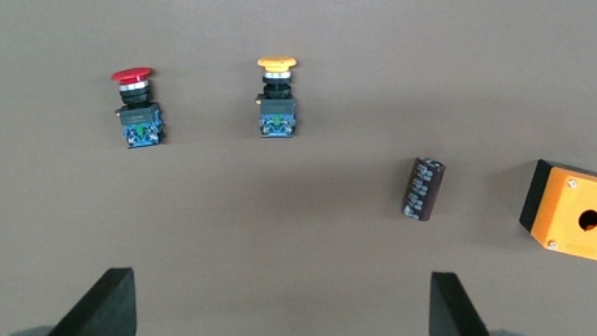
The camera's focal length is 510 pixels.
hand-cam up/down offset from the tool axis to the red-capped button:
2 in up
